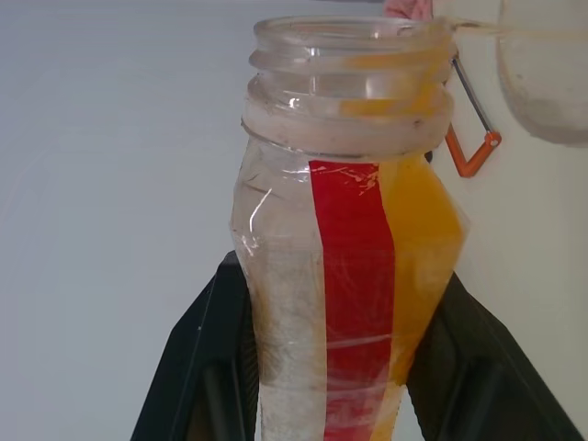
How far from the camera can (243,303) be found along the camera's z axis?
2.58 inches

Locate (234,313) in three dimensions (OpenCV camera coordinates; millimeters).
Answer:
(-10, 16, 64)

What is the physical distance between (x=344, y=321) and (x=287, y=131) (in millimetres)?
35

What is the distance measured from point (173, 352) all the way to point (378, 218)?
42 millimetres

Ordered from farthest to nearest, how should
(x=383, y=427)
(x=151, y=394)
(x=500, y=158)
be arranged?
(x=500, y=158) → (x=383, y=427) → (x=151, y=394)

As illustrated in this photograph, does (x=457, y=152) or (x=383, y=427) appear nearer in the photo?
(x=383, y=427)

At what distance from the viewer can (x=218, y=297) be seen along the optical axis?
6.8 cm

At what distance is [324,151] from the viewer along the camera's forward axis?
0.064 metres

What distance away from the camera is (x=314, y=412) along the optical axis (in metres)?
0.079

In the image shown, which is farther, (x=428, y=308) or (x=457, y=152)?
(x=457, y=152)

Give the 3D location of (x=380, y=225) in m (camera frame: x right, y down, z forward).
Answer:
(0.015, 0.000, 0.060)

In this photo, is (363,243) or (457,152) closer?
(363,243)

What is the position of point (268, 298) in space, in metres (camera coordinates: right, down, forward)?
(-0.004, 0.014, 0.066)

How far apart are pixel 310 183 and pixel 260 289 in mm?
21

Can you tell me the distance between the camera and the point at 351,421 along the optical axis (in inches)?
3.14

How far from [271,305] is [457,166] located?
0.415 m

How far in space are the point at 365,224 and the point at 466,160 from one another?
404 mm

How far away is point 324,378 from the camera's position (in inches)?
2.85

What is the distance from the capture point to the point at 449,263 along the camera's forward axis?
0.207 feet

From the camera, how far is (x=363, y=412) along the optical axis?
7.8 centimetres

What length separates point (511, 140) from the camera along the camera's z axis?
0.337 meters

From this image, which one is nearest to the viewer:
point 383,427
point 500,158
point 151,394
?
point 151,394

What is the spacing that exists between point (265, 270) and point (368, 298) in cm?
1.9
